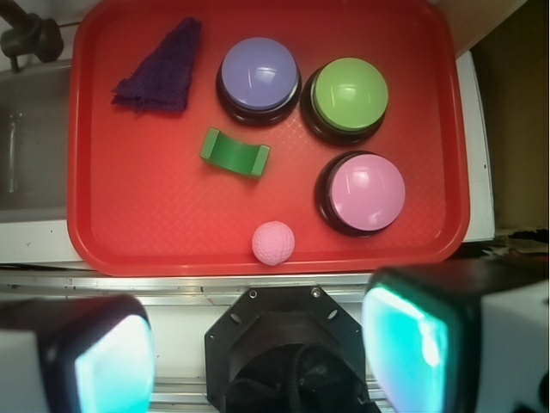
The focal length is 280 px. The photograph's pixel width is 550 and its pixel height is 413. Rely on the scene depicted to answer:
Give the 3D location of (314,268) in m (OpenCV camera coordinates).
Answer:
(0.054, 0.059, 0.292)

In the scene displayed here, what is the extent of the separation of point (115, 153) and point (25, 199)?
5.02 inches

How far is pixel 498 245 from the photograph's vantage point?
32.3cm

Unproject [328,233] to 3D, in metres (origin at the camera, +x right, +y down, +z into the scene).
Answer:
(0.073, 0.025, 0.305)

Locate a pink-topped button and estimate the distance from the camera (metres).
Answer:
[367,193], 0.274 metres

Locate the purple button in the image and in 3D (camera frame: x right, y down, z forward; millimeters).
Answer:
(259,77), at (-2, -130, 274)

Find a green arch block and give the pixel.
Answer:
[233,153]

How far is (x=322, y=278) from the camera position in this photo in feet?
0.985

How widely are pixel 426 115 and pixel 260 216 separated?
224mm

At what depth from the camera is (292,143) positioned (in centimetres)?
30.8

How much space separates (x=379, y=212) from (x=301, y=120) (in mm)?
128

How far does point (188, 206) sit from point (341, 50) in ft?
0.808

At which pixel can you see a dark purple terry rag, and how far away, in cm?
[160, 70], 29.1 cm

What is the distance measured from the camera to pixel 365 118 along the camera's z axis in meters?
0.280

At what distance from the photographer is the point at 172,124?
0.998ft

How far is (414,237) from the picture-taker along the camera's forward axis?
1.015ft

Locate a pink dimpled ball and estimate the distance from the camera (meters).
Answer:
(272, 243), 0.277 meters

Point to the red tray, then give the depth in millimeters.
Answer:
[155,224], 300 millimeters

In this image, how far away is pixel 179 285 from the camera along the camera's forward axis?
11.68 inches

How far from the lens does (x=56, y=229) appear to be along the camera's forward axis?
1.013ft
